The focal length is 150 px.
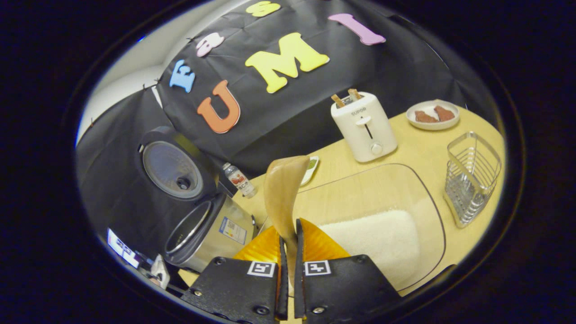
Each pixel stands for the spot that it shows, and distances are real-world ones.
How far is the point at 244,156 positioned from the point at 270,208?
749mm

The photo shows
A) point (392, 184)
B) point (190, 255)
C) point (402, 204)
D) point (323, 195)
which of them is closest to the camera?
point (190, 255)

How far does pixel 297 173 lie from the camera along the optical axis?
8.9 cm

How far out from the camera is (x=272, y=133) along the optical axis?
2.291ft

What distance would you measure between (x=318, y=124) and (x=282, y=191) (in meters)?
0.604

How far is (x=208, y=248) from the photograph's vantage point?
0.522ft

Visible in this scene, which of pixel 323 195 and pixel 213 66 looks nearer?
pixel 323 195

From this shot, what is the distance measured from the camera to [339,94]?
53.2cm

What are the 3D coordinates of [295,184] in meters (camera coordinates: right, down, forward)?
(0.005, 0.014, 0.090)

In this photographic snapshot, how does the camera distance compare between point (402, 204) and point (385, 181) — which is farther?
point (385, 181)

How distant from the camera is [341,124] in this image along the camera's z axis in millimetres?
309

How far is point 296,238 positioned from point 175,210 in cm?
97.6

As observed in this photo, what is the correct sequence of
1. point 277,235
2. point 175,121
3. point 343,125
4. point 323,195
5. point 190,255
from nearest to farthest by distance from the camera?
1. point 277,235
2. point 190,255
3. point 343,125
4. point 323,195
5. point 175,121

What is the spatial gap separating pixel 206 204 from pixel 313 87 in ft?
2.072

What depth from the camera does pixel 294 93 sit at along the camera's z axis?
22.95 inches

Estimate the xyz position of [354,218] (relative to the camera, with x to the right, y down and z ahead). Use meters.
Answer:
(0.121, 0.110, 0.229)

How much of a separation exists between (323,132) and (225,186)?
0.760 metres

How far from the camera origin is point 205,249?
0.509 feet

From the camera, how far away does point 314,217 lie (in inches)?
11.71

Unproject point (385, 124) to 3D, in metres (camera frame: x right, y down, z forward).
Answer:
(0.215, -0.102, 0.256)

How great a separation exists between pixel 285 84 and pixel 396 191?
63.3 centimetres

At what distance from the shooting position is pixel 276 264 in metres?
0.061

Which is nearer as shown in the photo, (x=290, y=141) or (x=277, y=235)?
(x=277, y=235)
